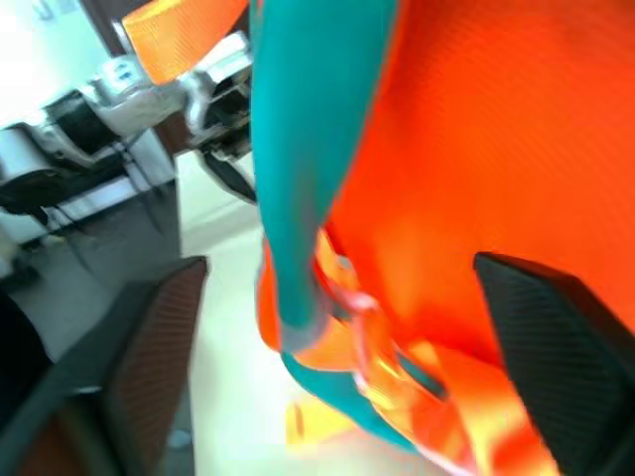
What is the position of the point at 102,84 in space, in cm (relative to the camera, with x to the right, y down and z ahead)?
(-17.7, -12.9, 32.7)

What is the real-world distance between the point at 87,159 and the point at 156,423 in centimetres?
34.2

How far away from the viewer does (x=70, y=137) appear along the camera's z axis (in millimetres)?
330

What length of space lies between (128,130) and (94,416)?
1.116ft

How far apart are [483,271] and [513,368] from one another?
0.94 inches

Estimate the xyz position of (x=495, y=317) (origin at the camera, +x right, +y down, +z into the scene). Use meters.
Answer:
(0.044, 0.019, 0.093)

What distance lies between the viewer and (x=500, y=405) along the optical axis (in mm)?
143

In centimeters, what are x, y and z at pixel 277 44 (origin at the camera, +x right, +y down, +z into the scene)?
(-0.5, -3.0, 6.1)

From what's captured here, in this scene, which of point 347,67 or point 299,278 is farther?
point 299,278

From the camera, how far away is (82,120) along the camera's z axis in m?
0.328

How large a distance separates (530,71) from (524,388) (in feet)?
0.293

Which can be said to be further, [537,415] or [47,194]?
[47,194]

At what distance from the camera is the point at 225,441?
0.822 ft

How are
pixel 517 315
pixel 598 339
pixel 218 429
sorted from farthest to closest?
pixel 218 429
pixel 517 315
pixel 598 339

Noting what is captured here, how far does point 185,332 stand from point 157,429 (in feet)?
0.068

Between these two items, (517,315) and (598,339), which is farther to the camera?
(517,315)

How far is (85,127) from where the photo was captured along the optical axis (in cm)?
33.0

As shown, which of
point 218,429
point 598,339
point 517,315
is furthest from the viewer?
point 218,429

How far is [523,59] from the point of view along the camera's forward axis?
114 millimetres

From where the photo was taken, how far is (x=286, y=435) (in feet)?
0.785

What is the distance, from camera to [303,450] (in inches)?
9.03

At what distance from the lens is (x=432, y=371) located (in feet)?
0.553

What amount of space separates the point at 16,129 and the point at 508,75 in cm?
36.8
